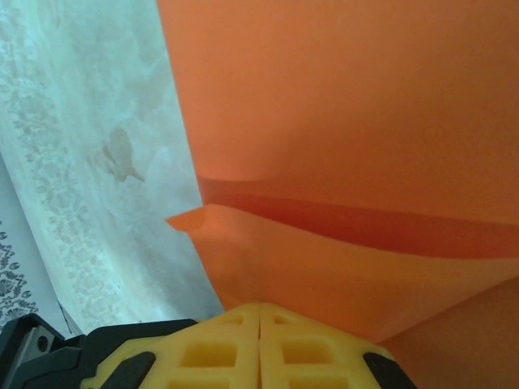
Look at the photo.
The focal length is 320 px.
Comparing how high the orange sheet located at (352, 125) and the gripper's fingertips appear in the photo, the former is higher.
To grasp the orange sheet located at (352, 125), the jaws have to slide right.
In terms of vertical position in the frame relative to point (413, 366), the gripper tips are further up.
